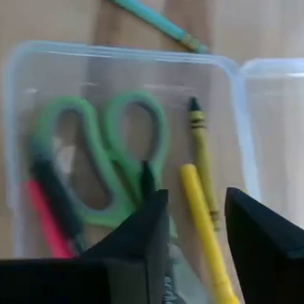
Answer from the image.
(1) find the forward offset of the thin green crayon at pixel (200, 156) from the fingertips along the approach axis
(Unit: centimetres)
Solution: Roughly 7.1 centimetres ahead of the tips.
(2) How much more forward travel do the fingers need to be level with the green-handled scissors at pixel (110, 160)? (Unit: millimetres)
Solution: 46 millimetres ahead.
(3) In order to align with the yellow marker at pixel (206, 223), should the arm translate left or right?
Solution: Pretty sure it's right.
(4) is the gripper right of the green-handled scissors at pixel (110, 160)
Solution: Yep.
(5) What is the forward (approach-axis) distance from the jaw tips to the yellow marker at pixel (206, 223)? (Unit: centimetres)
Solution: Approx. 3.9 centimetres.
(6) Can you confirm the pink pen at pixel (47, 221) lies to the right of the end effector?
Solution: Nope.
